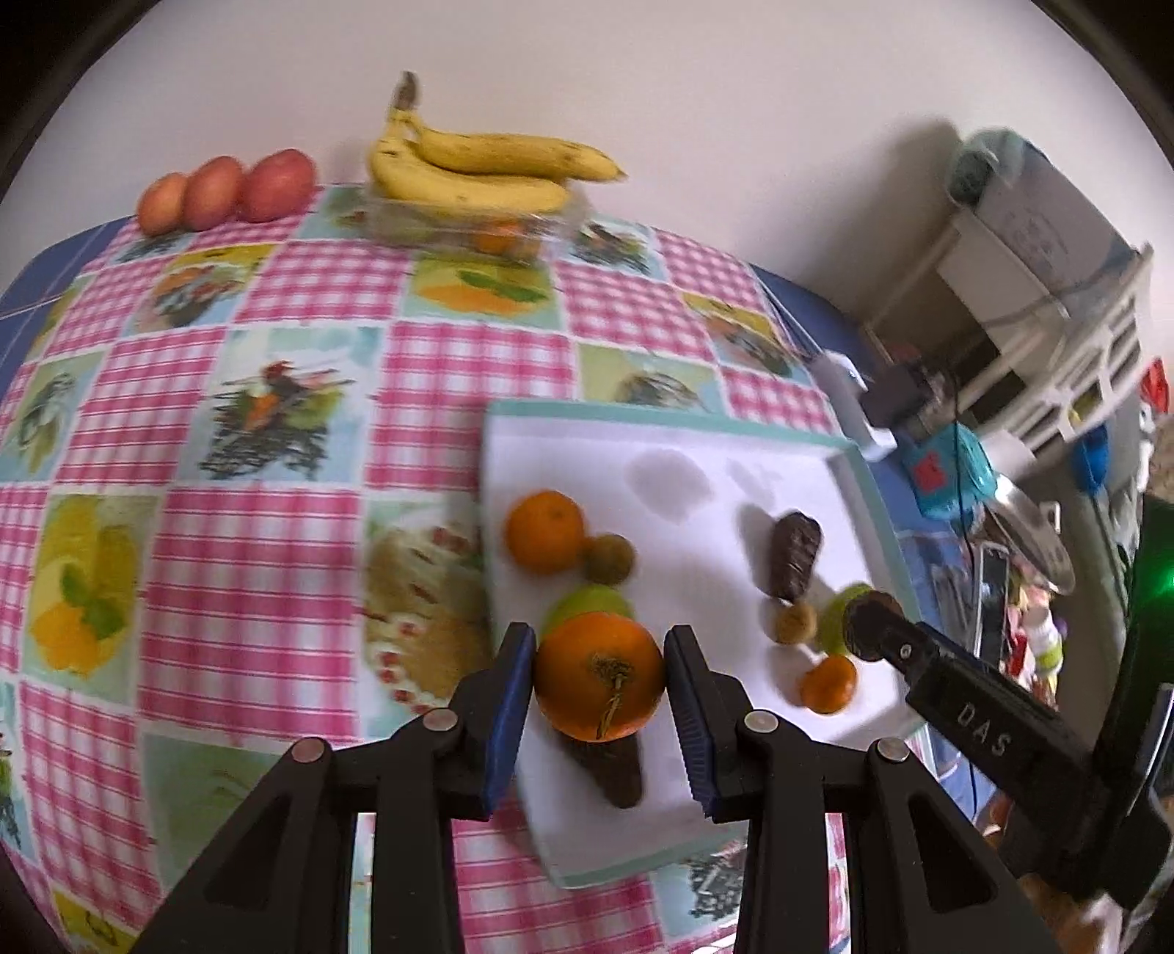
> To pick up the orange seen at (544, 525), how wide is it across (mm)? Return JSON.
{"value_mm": 36}
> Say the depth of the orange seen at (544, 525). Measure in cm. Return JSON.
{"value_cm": 19.2}
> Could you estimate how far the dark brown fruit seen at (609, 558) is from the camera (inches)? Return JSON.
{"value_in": 8.2}
